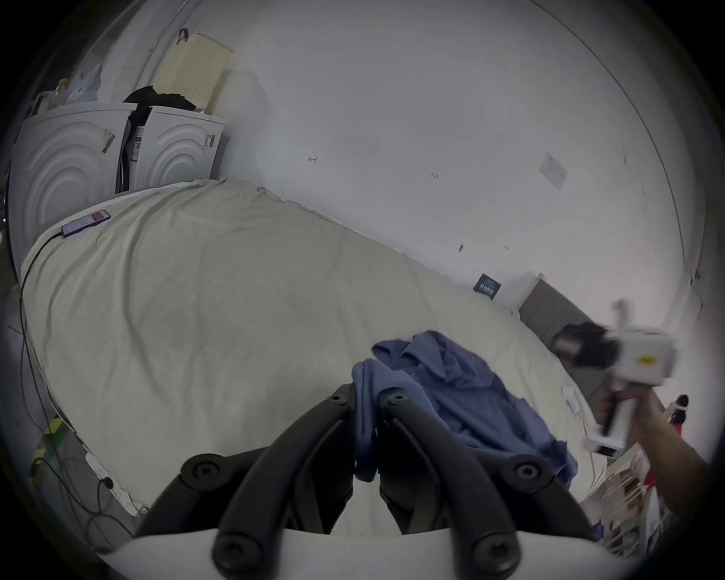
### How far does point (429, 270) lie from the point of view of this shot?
106.2 cm

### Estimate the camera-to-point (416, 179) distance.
104.3 cm

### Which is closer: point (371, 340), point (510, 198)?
point (371, 340)

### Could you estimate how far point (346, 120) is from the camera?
93.0 cm

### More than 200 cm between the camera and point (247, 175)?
nope

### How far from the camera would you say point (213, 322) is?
26.7 cm

